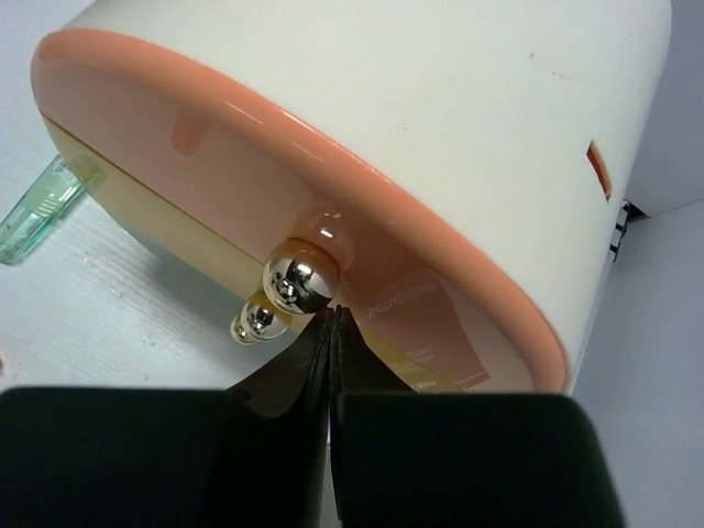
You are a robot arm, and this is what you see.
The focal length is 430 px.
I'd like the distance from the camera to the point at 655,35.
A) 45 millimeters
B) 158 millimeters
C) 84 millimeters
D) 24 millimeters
B

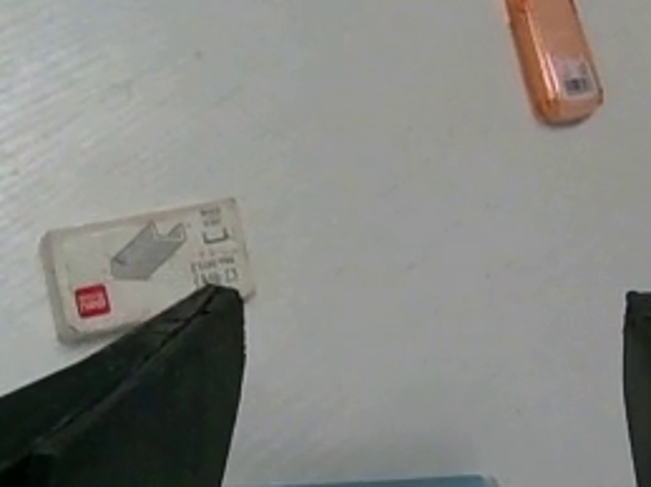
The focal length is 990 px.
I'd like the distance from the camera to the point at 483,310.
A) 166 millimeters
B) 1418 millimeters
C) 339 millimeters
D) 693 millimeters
C

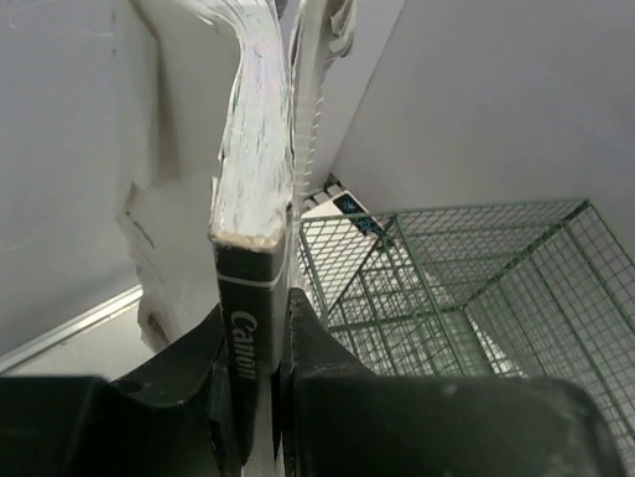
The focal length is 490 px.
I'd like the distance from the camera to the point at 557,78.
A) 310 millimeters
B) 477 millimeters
B

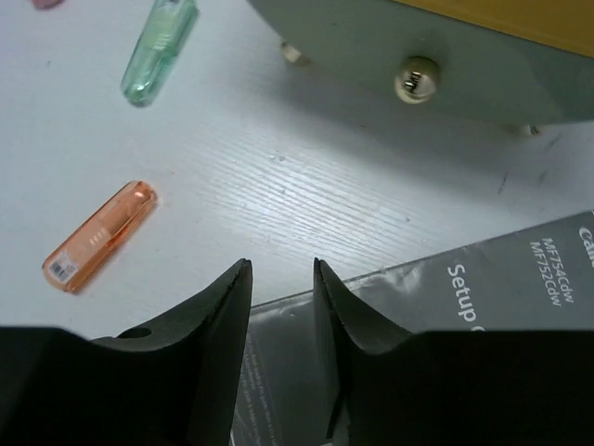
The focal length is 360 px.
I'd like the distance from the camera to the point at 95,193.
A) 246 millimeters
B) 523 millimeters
A

